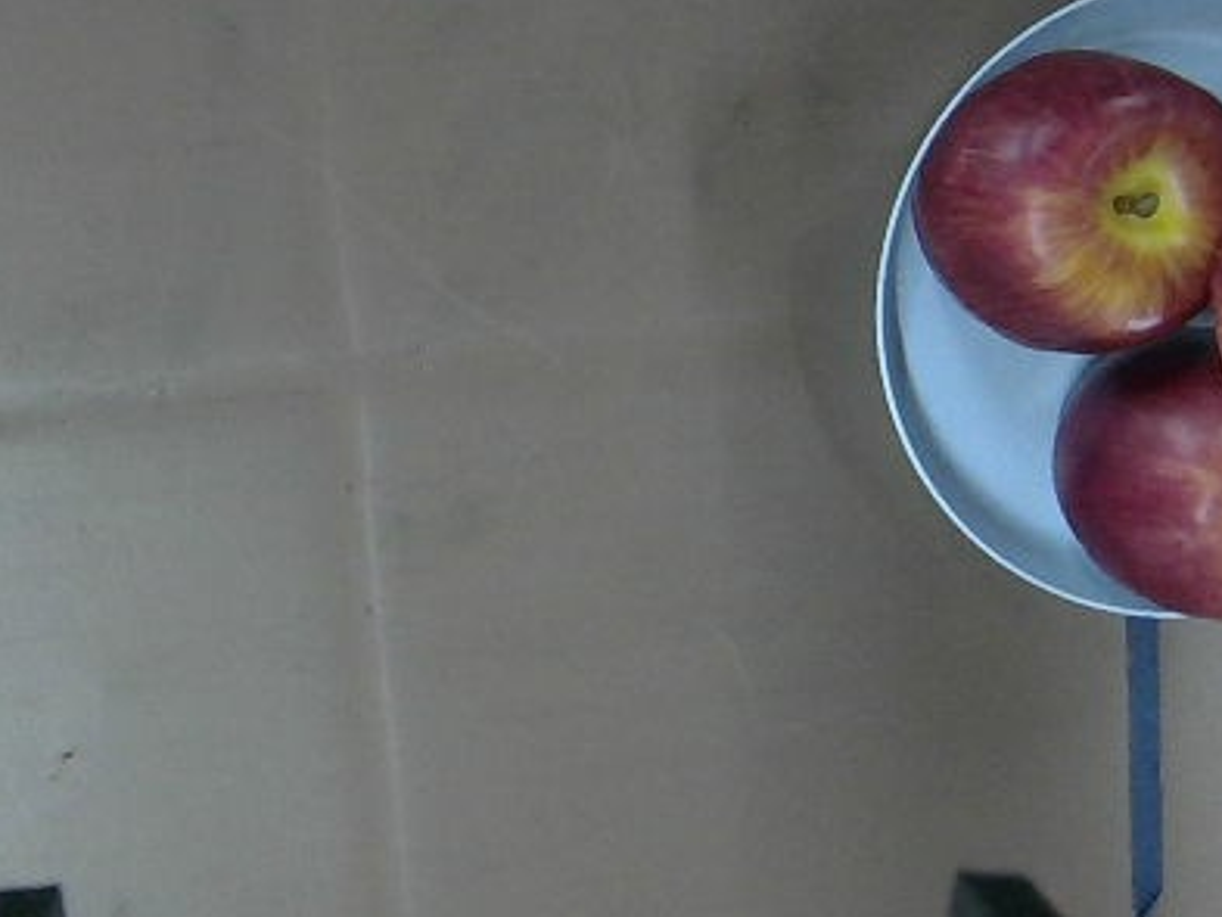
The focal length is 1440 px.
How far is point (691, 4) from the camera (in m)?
0.408
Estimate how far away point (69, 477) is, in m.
0.418
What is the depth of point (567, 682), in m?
0.430
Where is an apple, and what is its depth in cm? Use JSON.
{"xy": [1080, 191], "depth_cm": 34.7}
